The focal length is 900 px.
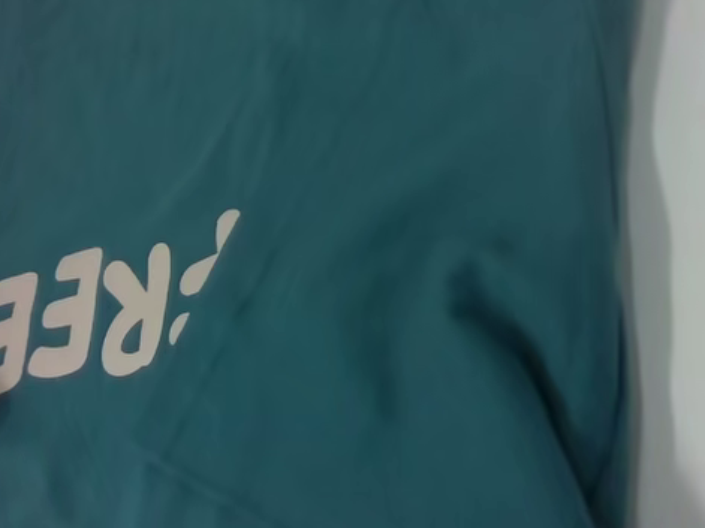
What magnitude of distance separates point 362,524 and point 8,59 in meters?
0.353

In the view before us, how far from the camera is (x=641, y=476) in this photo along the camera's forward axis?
21.6 cm

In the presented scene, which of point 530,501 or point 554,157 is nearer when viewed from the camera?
point 530,501

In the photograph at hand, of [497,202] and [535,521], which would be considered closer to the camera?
[535,521]

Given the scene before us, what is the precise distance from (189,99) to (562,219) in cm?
18.8

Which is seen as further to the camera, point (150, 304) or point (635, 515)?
point (150, 304)

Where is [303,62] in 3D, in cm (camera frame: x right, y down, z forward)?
(-1.8, -7.5, 34.1)

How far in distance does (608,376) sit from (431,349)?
50 millimetres

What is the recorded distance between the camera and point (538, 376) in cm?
22.7

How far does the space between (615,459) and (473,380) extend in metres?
0.040

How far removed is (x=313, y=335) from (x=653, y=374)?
0.102 m

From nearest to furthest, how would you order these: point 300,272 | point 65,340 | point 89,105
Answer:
1. point 300,272
2. point 65,340
3. point 89,105

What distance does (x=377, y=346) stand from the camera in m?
0.263

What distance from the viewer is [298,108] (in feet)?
1.088

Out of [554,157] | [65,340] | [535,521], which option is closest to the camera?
[535,521]

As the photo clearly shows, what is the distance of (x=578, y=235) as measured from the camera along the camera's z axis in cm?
23.9

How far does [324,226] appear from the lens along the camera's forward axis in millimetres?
299

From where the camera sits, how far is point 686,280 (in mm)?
228

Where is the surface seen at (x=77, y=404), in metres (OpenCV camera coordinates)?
(-0.104, 0.053, 0.340)

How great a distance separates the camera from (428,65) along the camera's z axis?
30.0 cm

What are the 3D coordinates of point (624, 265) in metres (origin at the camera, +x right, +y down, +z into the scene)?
(0.070, 0.000, 0.238)

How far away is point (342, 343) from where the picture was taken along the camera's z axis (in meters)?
0.272

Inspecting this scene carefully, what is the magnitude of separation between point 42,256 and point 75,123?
0.067m
